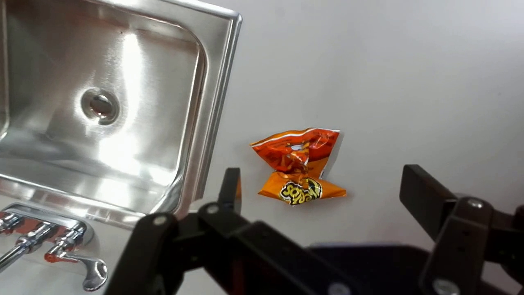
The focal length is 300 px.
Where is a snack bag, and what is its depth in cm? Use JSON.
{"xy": [295, 150], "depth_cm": 37.5}
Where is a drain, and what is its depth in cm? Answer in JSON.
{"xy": [100, 107], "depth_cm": 54.4}
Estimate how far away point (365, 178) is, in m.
0.43
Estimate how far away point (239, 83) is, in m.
0.40
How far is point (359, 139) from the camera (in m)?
0.41
